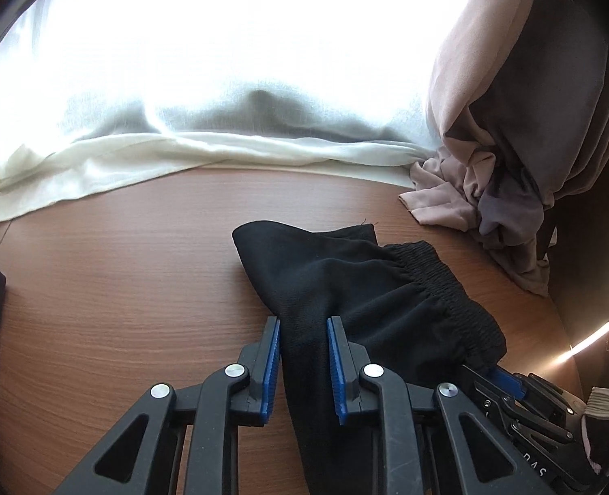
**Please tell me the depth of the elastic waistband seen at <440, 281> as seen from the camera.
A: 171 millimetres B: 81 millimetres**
A

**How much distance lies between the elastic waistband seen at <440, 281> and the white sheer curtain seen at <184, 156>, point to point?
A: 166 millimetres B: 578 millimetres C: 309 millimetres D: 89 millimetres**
C

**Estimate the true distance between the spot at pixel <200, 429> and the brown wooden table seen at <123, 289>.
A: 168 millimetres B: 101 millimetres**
A

